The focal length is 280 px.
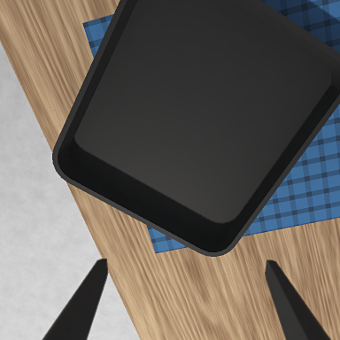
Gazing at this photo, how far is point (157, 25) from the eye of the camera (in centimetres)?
32.7

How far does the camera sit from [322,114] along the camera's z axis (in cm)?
31.2

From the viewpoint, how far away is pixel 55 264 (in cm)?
126.7

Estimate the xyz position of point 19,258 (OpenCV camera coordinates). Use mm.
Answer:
(-650, 383, 1275)

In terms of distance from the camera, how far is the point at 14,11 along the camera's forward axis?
342 mm

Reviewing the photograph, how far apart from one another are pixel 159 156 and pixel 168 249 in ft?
0.46

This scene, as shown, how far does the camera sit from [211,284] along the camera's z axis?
16.72 inches

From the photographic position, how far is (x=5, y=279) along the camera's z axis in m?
1.32

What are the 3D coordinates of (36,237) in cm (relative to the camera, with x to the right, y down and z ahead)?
(-56.1, 28.7, 123.7)

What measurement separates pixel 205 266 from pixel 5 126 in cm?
101.1

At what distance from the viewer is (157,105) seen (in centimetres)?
35.3

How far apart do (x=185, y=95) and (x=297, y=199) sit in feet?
0.67

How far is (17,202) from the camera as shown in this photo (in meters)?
1.20

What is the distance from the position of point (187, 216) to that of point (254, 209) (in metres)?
0.09

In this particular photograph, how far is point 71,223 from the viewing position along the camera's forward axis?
47.28 inches

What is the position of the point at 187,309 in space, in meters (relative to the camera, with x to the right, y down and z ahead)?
(0.028, 0.218, 0.442)
